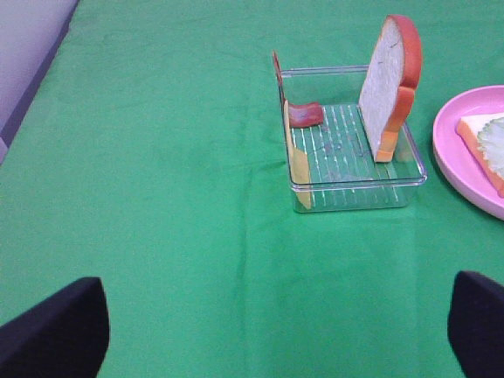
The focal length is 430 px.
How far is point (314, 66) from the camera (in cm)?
61.5
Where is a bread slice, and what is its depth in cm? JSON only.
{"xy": [389, 87], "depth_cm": 44.1}
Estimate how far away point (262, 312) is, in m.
0.376
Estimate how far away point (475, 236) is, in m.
0.428
